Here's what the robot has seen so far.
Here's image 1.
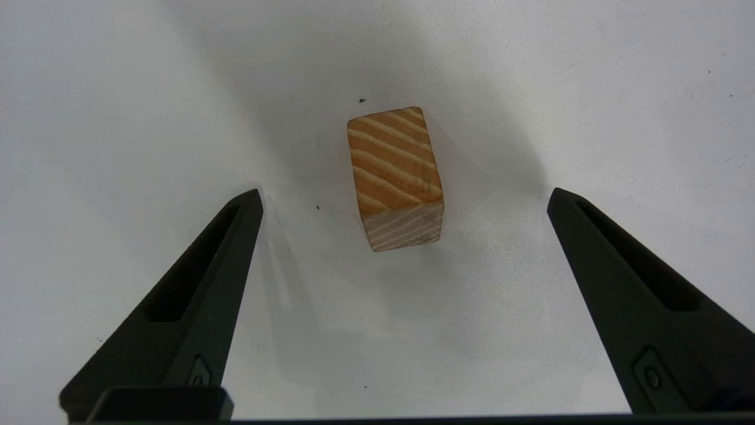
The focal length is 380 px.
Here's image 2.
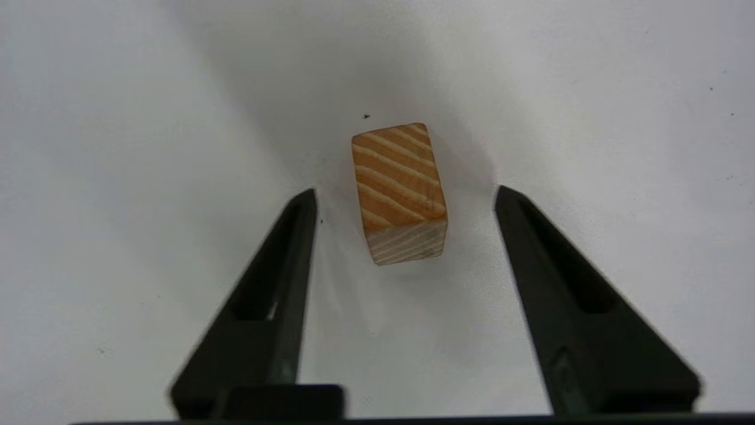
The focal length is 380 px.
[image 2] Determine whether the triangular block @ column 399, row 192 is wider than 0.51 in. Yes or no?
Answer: yes
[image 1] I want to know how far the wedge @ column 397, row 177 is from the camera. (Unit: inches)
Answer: 4.5 in
